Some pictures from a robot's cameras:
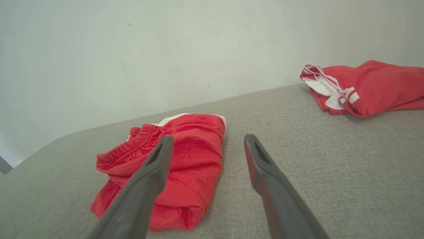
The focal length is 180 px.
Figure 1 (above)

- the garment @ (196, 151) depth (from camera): 223 millimetres
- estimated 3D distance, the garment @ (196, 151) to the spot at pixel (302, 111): 207 millimetres
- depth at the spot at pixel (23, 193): 325 millimetres
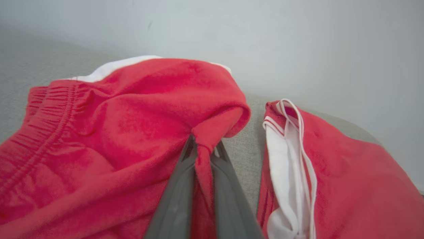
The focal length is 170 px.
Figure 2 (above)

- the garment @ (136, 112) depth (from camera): 150 millimetres
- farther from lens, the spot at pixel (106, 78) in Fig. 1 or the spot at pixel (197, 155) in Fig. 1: the spot at pixel (106, 78) in Fig. 1
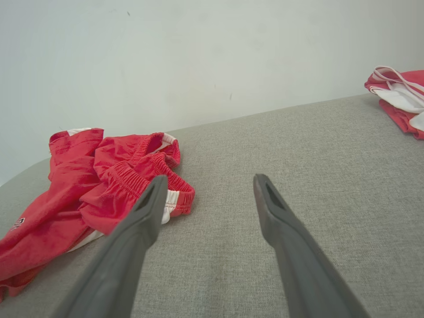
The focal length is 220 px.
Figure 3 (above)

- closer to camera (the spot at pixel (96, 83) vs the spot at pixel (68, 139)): the spot at pixel (68, 139)
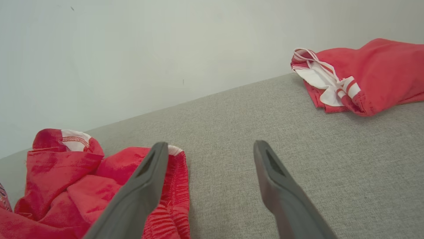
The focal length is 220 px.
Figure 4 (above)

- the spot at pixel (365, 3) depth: 519 millimetres
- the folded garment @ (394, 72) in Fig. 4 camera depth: 241 millimetres
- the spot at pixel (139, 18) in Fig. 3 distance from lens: 547 millimetres
